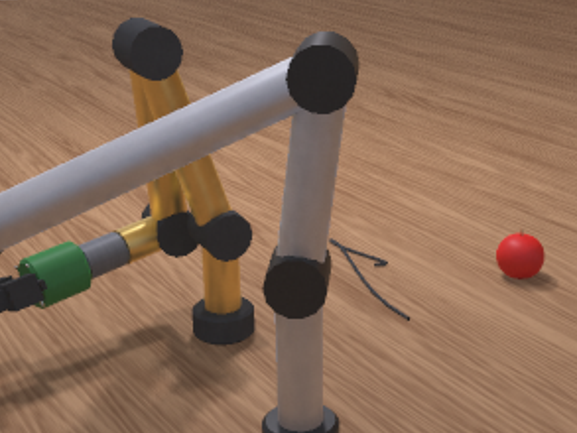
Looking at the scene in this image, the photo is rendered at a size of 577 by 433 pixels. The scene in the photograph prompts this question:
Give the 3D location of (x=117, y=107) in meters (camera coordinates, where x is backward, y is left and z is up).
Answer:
(-2.208, 0.378, 0.242)

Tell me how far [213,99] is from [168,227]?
366 millimetres

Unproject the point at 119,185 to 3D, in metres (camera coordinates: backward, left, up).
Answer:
(-0.803, 0.136, 0.025)

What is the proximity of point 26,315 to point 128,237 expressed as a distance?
20.3cm

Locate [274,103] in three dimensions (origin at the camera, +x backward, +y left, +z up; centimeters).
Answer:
(-79.0, 1.1, 9.0)

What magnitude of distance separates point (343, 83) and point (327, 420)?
1.082 ft

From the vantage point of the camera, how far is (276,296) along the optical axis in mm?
849

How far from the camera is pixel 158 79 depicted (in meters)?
1.01

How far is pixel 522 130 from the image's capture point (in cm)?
198.5

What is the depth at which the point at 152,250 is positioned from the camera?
1.14 m

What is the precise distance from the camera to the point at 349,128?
2015 millimetres

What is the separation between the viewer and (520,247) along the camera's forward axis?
49.98 inches

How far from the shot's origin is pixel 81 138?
1972 mm

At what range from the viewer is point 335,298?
125.6 cm

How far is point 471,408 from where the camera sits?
100.0 cm
